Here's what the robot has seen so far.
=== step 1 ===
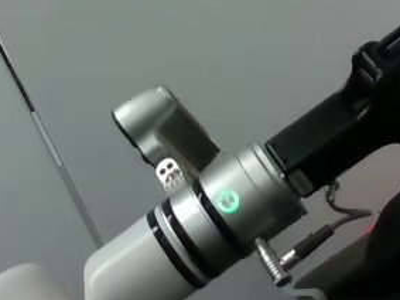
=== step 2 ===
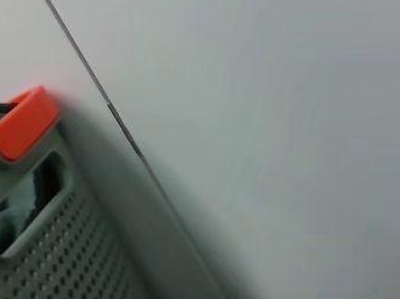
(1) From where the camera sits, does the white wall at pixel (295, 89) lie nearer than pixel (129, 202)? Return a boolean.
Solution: True
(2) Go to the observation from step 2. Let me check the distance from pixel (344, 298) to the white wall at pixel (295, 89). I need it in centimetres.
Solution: 16.4 centimetres
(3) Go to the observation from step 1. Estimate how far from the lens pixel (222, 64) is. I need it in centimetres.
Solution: 84.4 centimetres
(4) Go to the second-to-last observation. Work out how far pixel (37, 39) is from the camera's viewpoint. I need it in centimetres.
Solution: 81.2 centimetres
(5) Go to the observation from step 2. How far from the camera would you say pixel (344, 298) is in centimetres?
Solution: 52.5 centimetres
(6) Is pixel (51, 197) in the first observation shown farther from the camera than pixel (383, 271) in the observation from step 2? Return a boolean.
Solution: True
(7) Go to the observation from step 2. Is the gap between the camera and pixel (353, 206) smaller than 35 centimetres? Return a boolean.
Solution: False
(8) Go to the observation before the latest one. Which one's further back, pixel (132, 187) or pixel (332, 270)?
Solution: Pixel (132, 187)
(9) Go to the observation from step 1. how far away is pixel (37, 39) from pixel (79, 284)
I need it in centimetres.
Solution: 23.7 centimetres
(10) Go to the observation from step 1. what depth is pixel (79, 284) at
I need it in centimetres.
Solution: 80.4 centimetres
